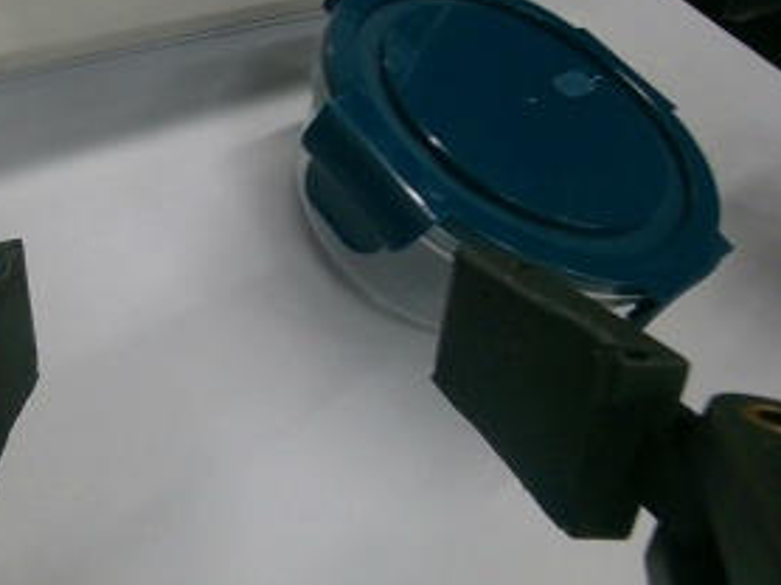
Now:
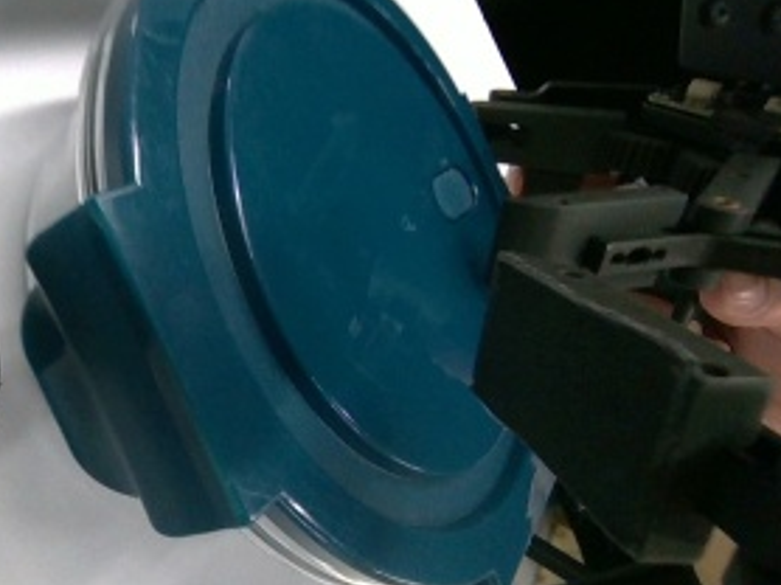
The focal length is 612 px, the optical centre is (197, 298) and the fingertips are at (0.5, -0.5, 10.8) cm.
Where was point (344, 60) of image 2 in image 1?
[465, 25]
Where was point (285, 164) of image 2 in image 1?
[431, 78]
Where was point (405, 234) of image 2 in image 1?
[530, 103]
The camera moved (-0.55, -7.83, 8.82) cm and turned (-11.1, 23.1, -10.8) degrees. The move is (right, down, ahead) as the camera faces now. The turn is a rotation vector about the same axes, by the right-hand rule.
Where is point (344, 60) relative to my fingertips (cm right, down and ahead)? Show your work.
Match in image 1: (465, 25)
Lens distortion: small
With the camera's turn undone = (465, 25) rotated by (11.1, -23.1, 10.8) degrees = (272, -59)
Disparity in y = -59 - 60 = -119 px
Pixels from centre = -59 - 298 = -357 px
Depth = (focal length * move down - pixels from centre * move ahead) / disparity = (612 * (-7.83) - (-357) * 8.82) / (-119) = (-4791.96 - (-3148.74)) / (-119) = -1643.22 / (-119) = 13.8 cm
Right of the camera = (x - centre x) * depth / focal length = (344 - 197) * 13.8 / 612 = 3.3 cm
Down from the camera = (y - centre y) * depth / focal length = (60 - 298) * 13.8 / 612 = -5.4 cm
Offset = (right, down, depth) - fingertips = (3.3, -5.4, 13.8) - (0.5, -0.5, 10.8) = (2.8, -4.9, 3.0) cm
Is that point where the fingertips would close? no
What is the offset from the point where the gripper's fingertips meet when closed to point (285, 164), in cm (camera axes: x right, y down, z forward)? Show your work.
Match in image 1: (431, 78)
Lens distortion: small
With the camera's turn undone = (431, 78) rotated by (11.1, -23.1, 10.8) degrees = (230, -16)
Disparity in y = -16 - 164 = -180 px
Pixels from centre = -16 - 298 = -314 px
Depth = (focal length * move down - pixels from centre * move ahead) / disparity = (612 * (-7.83) - (-314) * 8.82) / (-180) = (-4791.96 - (-2769.48)) / (-180) = -2022.48 / (-180) = 11.2 cm
Right of the camera = (x - centre x) * depth / focal length = (285 - 197) * 11.2 / 612 = 1.6 cm
Down from the camera = (y - centre y) * depth / focal length = (164 - 298) * 11.2 / 612 = -2.5 cm
Offset = (right, down, depth) - fingertips = (1.6, -2.5, 11.2) - (0.5, -0.5, 10.8) = (1.1, -2.0, 0.4) cm
Is that point where the fingertips would close? maybe
